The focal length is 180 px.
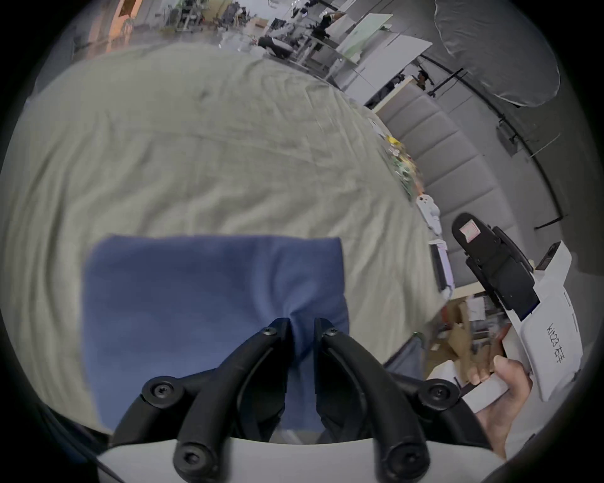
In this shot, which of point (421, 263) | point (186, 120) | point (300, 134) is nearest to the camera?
point (186, 120)

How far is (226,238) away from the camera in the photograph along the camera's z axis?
0.175 meters

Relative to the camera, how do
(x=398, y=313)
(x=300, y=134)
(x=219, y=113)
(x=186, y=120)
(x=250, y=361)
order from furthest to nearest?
(x=300, y=134) > (x=398, y=313) > (x=219, y=113) > (x=186, y=120) > (x=250, y=361)

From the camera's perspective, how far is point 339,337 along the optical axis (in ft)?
0.271

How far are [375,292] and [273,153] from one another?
0.944 ft

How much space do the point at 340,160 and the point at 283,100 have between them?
0.763ft

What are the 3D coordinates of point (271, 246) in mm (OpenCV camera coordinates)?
(-35, 4, 201)

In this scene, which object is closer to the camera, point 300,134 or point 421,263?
point 300,134

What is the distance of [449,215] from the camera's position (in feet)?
1.949

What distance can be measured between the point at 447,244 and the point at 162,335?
887mm

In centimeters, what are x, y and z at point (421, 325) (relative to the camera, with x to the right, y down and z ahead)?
(27.8, 19.6, 33.0)

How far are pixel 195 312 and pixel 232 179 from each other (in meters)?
0.163

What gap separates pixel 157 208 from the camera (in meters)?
0.148

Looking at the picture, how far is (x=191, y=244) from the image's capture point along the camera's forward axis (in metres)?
0.151

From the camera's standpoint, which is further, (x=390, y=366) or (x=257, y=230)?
(x=390, y=366)

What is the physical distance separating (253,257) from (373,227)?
0.257 m

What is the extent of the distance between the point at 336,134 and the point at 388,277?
38.9 centimetres

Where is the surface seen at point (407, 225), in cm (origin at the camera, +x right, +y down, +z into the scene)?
(29.4, -4.6, 44.7)

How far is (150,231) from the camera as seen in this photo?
0.138m

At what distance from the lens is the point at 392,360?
253 millimetres

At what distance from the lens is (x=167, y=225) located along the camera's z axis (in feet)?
0.492

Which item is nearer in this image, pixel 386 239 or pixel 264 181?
pixel 264 181

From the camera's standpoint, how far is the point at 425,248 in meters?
0.467
